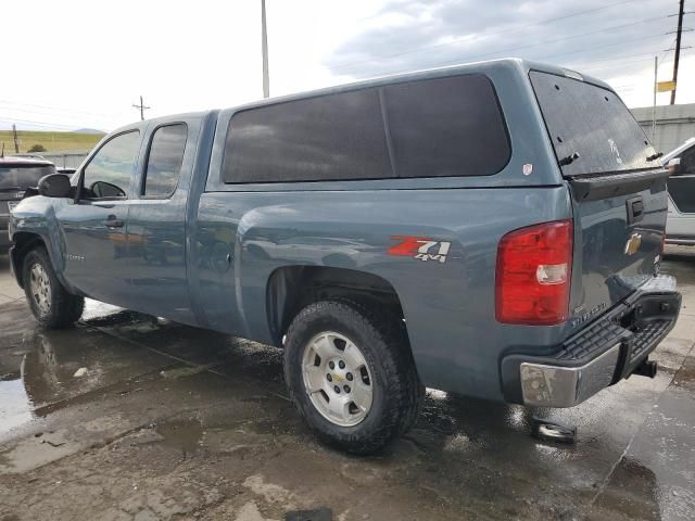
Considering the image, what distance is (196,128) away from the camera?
12.8ft

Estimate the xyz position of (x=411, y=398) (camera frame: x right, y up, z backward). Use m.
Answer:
(0.32, -0.70, -2.89)

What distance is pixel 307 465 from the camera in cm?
300

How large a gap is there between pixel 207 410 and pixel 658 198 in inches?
121

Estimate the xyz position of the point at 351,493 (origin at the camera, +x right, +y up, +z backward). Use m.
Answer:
(0.02, -1.11, -2.73)

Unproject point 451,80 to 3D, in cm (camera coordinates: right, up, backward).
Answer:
(49, 84, -269)

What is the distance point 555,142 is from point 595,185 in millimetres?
259

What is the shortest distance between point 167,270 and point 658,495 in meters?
3.18

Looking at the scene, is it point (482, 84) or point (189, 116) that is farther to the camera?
point (189, 116)

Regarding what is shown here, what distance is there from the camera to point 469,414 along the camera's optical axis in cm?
361

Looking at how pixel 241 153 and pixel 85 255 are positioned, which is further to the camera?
pixel 85 255

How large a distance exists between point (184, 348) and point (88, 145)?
62.8 m

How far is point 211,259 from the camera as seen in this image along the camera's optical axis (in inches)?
143

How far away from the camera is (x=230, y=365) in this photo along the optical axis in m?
4.59

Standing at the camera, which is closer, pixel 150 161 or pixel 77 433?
pixel 77 433

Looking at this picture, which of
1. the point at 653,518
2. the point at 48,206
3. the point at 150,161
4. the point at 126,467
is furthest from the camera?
the point at 48,206

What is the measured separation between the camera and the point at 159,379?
431 cm

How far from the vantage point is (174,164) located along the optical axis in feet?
13.2

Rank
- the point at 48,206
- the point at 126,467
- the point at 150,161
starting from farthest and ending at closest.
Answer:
the point at 48,206
the point at 150,161
the point at 126,467

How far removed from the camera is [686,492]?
270cm

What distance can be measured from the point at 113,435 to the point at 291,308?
4.24 ft

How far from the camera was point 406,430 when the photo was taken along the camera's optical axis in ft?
9.76

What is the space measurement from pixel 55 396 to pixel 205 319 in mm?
1233
